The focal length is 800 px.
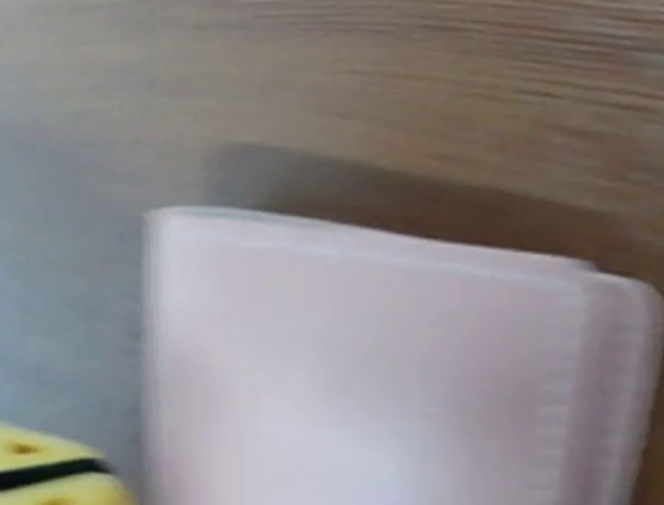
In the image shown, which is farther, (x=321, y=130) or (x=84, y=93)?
(x=84, y=93)

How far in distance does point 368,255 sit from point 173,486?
60 millimetres

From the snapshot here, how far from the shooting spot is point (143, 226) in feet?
0.503

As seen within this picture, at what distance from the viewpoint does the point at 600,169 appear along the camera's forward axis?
10.6cm

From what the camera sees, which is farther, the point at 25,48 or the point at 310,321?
the point at 25,48

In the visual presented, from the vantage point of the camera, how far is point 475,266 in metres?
0.106

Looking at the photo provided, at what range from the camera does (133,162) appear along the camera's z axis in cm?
15.3

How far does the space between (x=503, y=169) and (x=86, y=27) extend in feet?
0.320

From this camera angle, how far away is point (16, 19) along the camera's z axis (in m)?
0.174

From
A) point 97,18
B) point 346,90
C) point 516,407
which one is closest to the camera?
point 516,407

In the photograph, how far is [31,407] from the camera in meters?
0.180

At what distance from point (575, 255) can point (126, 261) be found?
0.089m

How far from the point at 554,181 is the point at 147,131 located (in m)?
0.080

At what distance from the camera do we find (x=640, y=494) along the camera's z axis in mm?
105

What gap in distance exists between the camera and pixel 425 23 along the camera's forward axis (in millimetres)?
118

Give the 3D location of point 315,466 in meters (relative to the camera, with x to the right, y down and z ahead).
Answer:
(-0.003, 0.033, 0.121)

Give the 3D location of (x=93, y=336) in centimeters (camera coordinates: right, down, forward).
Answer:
(-5.1, 1.7, 16.4)

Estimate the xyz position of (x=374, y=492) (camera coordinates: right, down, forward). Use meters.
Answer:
(0.006, 0.036, 0.116)

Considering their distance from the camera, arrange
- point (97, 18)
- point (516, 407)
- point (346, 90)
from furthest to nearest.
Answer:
point (97, 18), point (346, 90), point (516, 407)

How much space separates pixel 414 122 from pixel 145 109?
0.058 m

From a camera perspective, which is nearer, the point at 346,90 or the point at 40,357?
the point at 346,90

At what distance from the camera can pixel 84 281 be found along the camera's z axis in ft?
0.539
